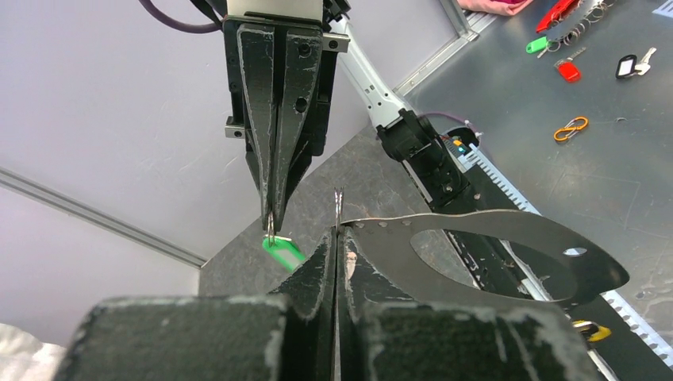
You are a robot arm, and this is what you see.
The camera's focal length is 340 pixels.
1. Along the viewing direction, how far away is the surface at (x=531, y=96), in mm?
615
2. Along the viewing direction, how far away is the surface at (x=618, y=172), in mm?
459
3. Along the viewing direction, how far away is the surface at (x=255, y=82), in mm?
210
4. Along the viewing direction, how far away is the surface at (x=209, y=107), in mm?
819
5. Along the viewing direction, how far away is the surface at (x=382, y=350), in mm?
31
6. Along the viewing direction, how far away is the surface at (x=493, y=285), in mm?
490
